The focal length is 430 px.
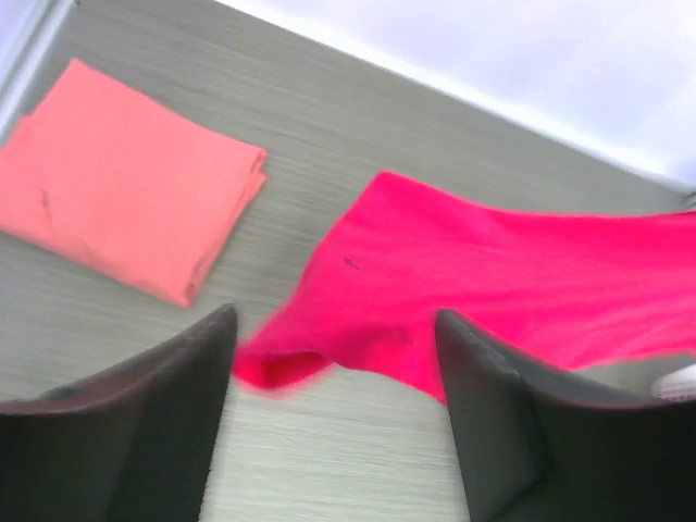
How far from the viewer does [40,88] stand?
19.54 inches

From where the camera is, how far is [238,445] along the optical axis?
448 mm

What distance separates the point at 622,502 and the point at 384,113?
0.645 meters

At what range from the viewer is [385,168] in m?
0.616

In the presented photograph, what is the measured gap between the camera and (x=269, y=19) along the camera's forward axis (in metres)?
0.633

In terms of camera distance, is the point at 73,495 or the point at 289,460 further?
the point at 289,460

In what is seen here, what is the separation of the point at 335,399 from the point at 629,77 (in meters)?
0.650

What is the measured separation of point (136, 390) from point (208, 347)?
0.126 ft

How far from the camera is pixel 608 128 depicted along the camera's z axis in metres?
0.754

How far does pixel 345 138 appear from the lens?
610 mm

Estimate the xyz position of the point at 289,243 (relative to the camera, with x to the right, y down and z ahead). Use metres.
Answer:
(-0.074, -0.026, 0.535)

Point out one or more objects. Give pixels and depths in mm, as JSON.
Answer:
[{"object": "folded salmon-pink t-shirt", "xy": [121, 208], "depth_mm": 451}]

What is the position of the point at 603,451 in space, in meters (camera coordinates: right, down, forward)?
(0.034, 0.025, 0.056)

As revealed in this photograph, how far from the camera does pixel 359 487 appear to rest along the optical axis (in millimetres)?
474

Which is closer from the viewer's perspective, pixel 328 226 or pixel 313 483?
pixel 313 483

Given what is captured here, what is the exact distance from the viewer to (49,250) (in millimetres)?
435

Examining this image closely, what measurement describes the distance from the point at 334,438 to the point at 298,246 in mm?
231

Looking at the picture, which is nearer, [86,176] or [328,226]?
[86,176]
